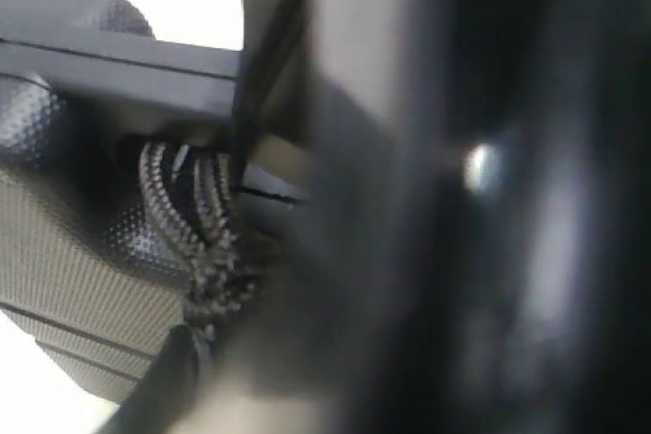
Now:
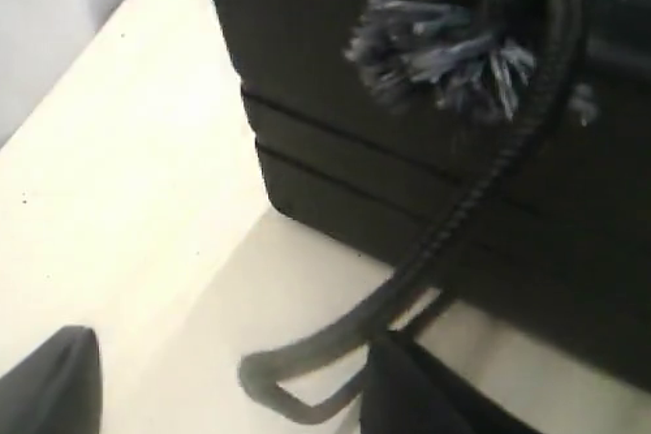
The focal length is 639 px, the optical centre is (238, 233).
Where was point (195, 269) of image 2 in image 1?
out of view
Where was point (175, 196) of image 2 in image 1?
out of view
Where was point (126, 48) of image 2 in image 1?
out of view
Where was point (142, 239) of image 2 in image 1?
out of view
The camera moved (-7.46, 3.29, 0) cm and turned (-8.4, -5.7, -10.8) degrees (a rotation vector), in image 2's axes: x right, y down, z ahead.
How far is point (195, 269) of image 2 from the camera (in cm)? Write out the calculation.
In image 1: out of view, so can't triangulate
Depth ≈ 36.7 cm
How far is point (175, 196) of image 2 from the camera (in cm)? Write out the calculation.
In image 1: out of view, so can't triangulate
Depth ≈ 39.6 cm
